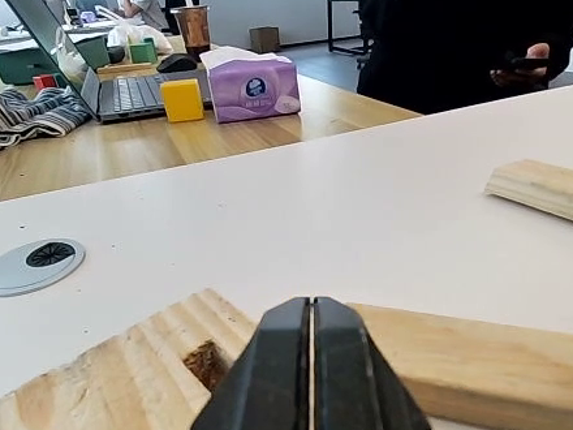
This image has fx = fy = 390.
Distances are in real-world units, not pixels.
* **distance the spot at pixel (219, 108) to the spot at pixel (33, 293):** 40.5 cm
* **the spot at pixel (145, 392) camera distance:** 13.2 cm
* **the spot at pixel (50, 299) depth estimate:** 22.3 cm
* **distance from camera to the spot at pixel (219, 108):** 58.1 cm
